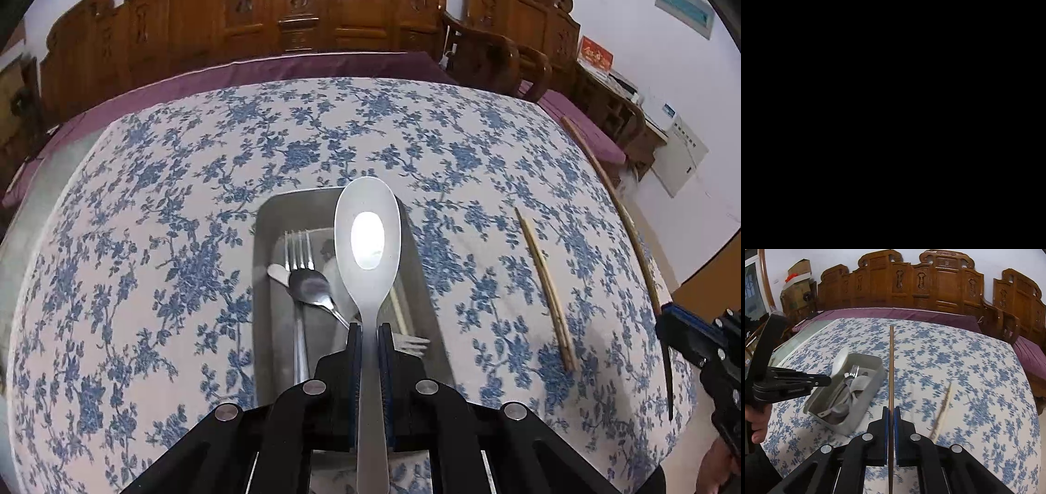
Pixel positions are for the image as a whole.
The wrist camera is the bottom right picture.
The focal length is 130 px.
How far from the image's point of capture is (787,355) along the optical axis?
0.546m

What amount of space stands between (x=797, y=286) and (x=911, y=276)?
1.585 m

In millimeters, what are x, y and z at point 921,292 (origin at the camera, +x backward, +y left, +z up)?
(-1083, -251, 743)

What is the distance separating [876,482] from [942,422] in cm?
17.9

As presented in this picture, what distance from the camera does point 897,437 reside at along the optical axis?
3.11 inches

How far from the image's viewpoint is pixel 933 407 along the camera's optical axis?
286 mm

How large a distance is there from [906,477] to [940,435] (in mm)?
107

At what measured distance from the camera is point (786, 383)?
0.118 meters

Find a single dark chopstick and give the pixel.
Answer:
(891, 362)

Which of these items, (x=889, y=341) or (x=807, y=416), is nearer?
(x=807, y=416)

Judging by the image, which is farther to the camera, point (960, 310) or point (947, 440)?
point (960, 310)

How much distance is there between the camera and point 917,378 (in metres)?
0.354

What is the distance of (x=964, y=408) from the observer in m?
0.273

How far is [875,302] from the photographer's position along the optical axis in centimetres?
129.1

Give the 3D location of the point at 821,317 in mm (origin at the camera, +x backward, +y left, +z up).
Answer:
(-1329, 878, 663)

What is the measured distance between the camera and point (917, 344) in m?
0.479

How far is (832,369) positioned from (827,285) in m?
1.833
